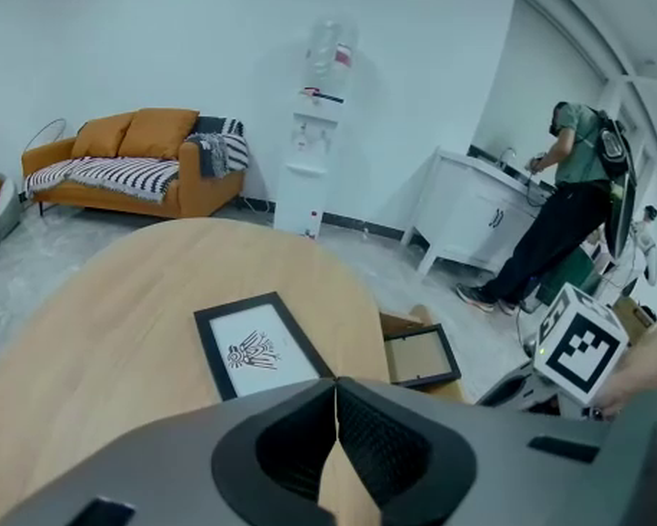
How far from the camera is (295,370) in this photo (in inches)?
8.36

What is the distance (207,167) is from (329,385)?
44.60 inches

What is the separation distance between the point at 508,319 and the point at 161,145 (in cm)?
258.0

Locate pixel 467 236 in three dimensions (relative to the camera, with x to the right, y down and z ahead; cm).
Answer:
(90.5, -18.4, 126.1)

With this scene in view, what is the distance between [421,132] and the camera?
1.344 metres

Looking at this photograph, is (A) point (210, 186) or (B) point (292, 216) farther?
(B) point (292, 216)

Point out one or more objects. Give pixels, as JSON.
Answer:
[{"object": "sofa", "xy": [135, 161]}]

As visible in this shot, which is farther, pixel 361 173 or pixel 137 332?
pixel 361 173

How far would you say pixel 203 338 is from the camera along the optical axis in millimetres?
215

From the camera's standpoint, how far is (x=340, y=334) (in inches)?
11.01

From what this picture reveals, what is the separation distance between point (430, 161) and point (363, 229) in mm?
740

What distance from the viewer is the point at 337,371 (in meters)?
0.232

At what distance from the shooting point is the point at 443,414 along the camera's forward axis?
61 millimetres

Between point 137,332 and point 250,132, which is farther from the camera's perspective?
point 250,132

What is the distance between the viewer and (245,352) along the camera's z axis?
216 millimetres

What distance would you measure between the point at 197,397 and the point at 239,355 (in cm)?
6.0

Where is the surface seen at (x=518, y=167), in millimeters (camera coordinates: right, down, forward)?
(1733, -915, 1527)

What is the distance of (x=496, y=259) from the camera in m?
1.348
